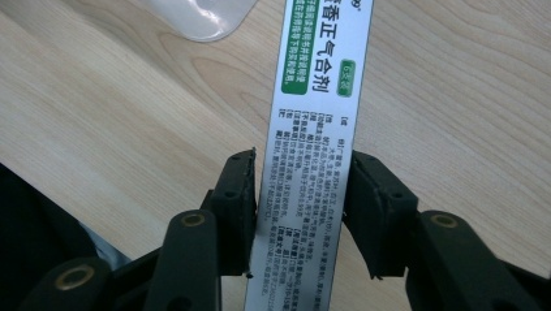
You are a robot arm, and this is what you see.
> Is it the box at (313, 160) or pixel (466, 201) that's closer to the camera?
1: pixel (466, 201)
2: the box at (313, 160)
2
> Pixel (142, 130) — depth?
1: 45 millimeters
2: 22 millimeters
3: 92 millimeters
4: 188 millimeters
4
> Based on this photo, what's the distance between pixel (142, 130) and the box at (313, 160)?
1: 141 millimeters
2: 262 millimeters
1
